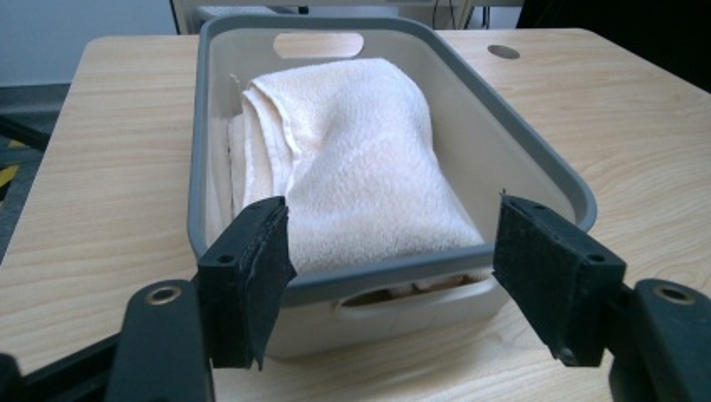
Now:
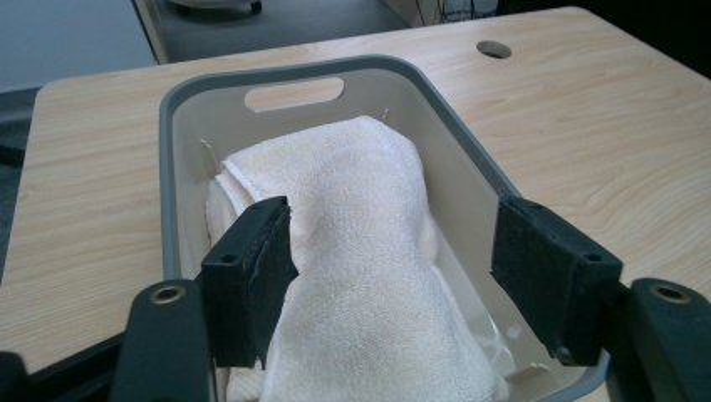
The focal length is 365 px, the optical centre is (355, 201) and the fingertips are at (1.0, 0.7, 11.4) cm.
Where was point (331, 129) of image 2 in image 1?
[349, 63]
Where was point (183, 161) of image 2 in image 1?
[214, 92]
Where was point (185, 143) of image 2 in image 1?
[217, 75]
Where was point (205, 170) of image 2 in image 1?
[231, 104]
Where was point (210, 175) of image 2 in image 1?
[235, 111]
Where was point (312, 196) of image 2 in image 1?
[327, 111]
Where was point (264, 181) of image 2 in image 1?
[285, 97]
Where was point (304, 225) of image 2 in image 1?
[317, 132]
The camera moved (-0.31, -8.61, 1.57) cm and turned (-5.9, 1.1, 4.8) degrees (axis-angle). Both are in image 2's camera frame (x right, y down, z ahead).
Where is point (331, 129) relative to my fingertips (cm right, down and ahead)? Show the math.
Match in image 1: (349, 63)
Lens distortion: small
Without the rotation = (349, 63) rotated by (5.9, -1.1, -4.8) degrees = (328, 19)
Parallax in y = 19 - 129 = -110 px
Pixels from centre = 19 - 201 = -182 px
Depth = (focal length * move down - pixels from centre * move ahead) / parallax = (365 * (-8.61) - (-182) * 1.57) / (-110) = (-3142.65 - (-285.74)) / (-110) = -2856.91 / (-110) = 26.0 cm
Right of the camera = (x - centre x) * depth / focal length = (331 - 355) * 26.0 / 365 = -1.7 cm
Down from the camera = (y - centre y) * depth / focal length = (129 - 201) * 26.0 / 365 = -5.1 cm
From the fingertips = (right, down, depth) - fingertips = (-1.7, -5.1, 26.0) - (1.0, 0.7, 11.4) = (-2.7, -5.8, 14.6) cm
Is that point where the fingertips would close? no
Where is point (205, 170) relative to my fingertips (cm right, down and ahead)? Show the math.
Match in image 1: (231, 104)
Lens distortion: small
Without the rotation = (231, 104) rotated by (5.9, -1.1, -4.8) degrees = (209, 73)
Parallax in y = 73 - 170 = -97 px
Pixels from centre = 73 - 201 = -128 px
Depth = (focal length * move down - pixels from centre * move ahead) / parallax = (365 * (-8.61) - (-128) * 1.57) / (-97) = (-3142.65 - (-200.96)) / (-97) = -2941.69 / (-97) = 30.3 cm
Right of the camera = (x - centre x) * depth / focal length = (205 - 355) * 30.3 / 365 = -12.5 cm
Down from the camera = (y - centre y) * depth / focal length = (170 - 201) * 30.3 / 365 = -2.6 cm
From the fingertips = (right, down, depth) - fingertips = (-12.5, -2.6, 30.3) - (1.0, 0.7, 11.4) = (-13.5, -3.3, 18.9) cm
Is that point where the fingertips would close? no
